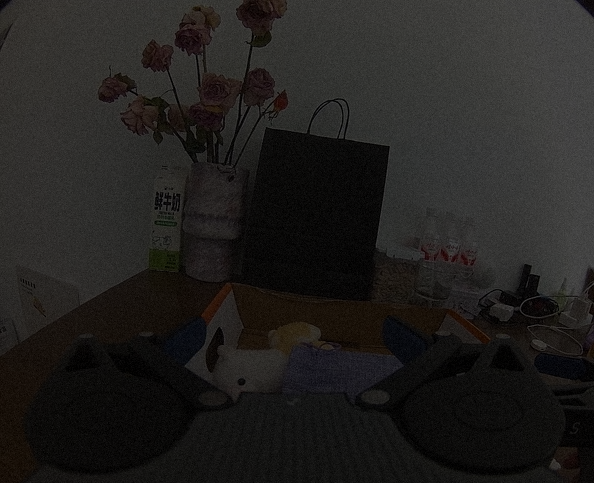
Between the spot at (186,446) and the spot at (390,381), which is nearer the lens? spot at (186,446)
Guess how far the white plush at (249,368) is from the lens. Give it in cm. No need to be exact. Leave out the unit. 23
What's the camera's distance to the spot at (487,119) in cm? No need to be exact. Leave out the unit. 59
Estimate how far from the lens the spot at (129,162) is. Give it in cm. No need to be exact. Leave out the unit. 63
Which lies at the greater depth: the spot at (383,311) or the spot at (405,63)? spot at (405,63)
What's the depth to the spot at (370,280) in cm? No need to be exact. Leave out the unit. 56
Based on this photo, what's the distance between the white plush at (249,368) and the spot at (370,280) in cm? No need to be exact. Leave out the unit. 39
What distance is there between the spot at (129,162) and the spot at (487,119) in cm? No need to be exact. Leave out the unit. 101
